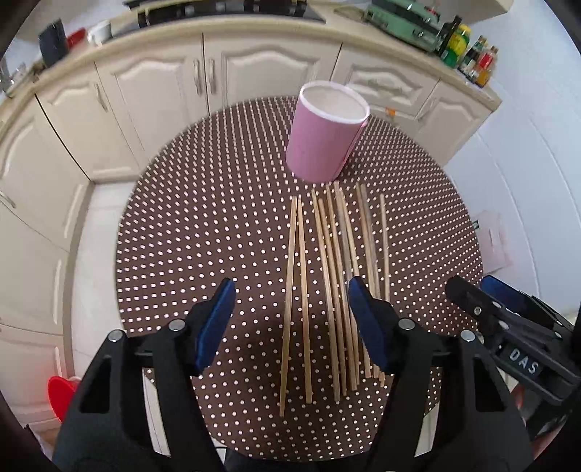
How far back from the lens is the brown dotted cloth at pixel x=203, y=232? ~23.8 cm.
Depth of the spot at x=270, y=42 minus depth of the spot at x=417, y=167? ~12.9 cm.
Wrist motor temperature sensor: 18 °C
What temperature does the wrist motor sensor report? 18 °C
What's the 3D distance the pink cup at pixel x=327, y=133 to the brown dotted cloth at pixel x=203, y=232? ~17.1 cm.
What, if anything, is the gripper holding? Nothing
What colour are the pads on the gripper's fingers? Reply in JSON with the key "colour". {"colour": "blue"}
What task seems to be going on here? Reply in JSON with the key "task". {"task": "picking up thin wooden sticks, perhaps to put them in the cup"}
